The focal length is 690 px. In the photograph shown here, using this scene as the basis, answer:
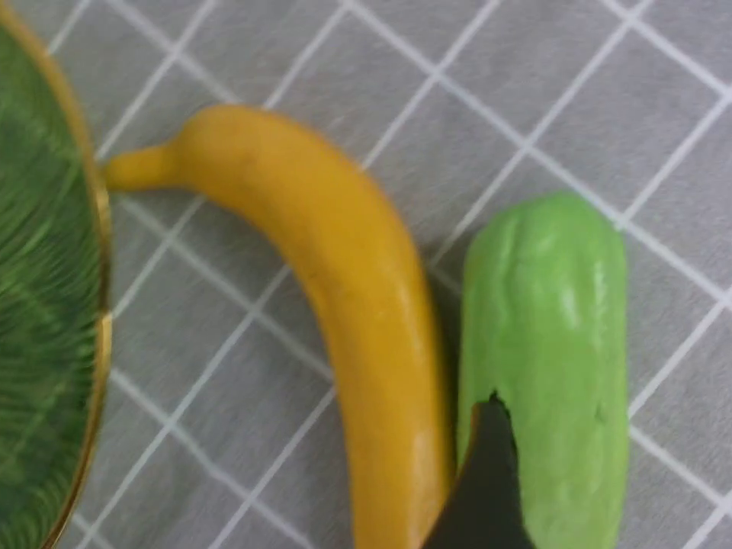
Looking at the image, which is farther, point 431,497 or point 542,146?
point 542,146

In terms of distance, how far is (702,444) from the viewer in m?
0.207

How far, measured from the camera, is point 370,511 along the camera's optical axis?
0.197 metres

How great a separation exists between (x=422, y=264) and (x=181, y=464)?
0.109 metres

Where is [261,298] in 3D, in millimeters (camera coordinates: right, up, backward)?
(-35, -8, -237)

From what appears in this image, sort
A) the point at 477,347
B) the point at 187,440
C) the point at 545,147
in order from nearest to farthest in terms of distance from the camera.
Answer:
the point at 477,347 < the point at 545,147 < the point at 187,440

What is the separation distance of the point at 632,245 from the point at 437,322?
67mm

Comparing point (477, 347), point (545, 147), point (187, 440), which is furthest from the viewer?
point (187, 440)

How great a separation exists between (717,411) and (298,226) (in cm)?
13.8

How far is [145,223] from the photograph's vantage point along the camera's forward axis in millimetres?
246

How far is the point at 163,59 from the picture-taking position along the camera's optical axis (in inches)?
9.65

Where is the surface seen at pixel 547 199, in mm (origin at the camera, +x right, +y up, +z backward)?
(49, 20, -184)

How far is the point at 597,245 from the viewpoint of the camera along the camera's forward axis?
6.92 inches

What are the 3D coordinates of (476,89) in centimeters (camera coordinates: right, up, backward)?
(3.5, 5.9, -22.2)

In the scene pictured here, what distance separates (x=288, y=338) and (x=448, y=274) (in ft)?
0.192

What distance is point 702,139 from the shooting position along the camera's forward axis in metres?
0.207

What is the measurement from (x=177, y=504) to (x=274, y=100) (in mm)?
143

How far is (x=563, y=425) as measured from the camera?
17.2 centimetres

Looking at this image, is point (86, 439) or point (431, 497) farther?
point (86, 439)

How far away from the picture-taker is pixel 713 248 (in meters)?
0.206

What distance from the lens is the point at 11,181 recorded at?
256 mm

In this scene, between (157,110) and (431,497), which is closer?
(431,497)
